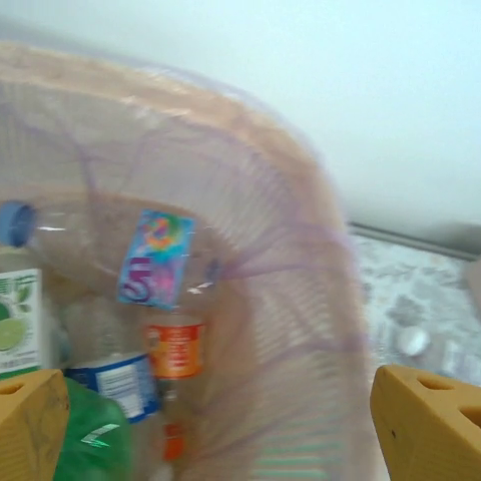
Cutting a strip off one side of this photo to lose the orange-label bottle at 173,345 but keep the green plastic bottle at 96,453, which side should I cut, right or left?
right
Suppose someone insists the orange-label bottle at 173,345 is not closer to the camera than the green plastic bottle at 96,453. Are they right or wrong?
right
